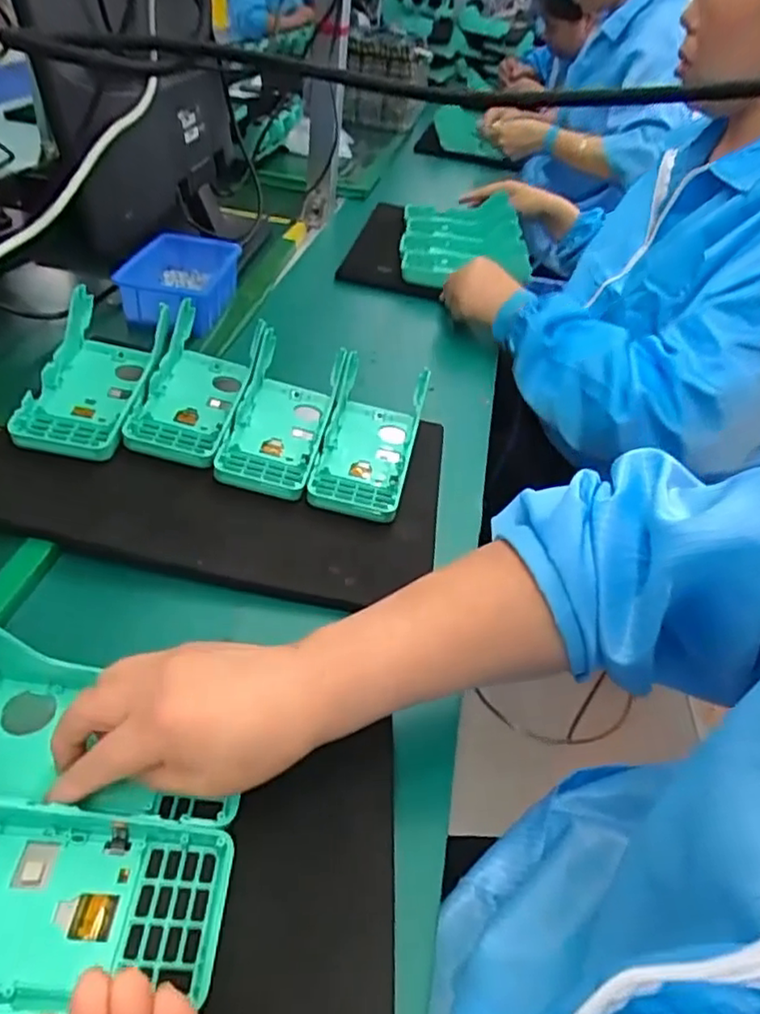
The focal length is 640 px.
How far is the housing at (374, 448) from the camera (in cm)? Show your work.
Edge pixels: (355, 352), (315, 507)
True span ≈ 13.6 cm
Span in pixels = √((355 − 315)² + (507 − 352)²) = 160 px
Depth = focal length × true span ÷ span in pixels = 640 × 13.6 ÷ 160 = 54.4 cm
